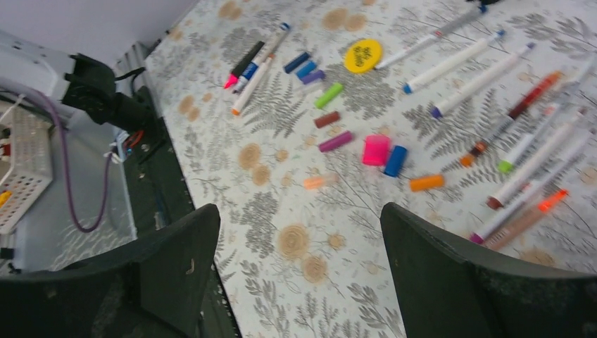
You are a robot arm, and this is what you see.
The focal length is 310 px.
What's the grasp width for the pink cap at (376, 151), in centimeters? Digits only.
2.5

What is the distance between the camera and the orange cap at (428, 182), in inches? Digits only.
11.5

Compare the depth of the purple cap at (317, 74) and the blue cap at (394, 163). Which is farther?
purple cap

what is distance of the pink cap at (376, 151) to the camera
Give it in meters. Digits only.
0.326

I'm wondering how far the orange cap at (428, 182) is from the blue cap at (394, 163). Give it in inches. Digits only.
1.5

